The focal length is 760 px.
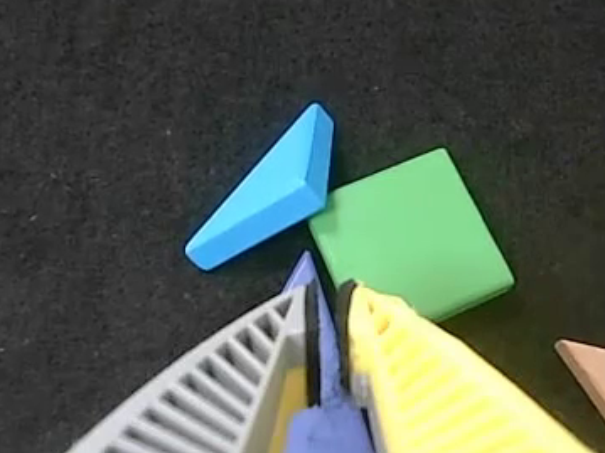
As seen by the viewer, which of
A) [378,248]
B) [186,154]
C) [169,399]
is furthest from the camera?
[186,154]

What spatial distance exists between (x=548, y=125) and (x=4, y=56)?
14.0 centimetres

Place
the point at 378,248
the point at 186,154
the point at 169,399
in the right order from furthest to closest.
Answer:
1. the point at 186,154
2. the point at 378,248
3. the point at 169,399

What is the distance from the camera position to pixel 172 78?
0.645 feet

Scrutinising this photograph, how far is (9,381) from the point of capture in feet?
0.566

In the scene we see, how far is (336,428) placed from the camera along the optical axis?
15.0 cm

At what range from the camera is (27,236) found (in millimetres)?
184

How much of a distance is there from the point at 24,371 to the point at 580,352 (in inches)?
4.69

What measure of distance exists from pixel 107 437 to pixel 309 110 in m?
0.104

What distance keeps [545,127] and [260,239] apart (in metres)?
0.076

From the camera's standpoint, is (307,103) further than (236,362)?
Yes

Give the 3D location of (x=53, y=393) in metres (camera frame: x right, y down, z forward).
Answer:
(-0.053, 0.035, 0.171)

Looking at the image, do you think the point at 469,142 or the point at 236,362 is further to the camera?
the point at 469,142

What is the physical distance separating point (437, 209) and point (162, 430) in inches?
3.55

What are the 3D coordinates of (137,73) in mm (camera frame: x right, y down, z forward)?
(-42, -39, 198)

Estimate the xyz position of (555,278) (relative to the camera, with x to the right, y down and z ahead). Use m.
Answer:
(0.057, 0.012, 0.171)

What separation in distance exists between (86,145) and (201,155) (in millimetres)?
28

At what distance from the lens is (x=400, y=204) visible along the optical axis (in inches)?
6.65

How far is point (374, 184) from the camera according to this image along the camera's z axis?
0.561 ft

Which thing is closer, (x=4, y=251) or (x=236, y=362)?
(x=236, y=362)

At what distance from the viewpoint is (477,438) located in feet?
0.312

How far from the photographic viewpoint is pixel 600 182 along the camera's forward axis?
0.178m

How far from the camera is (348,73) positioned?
19.3 centimetres
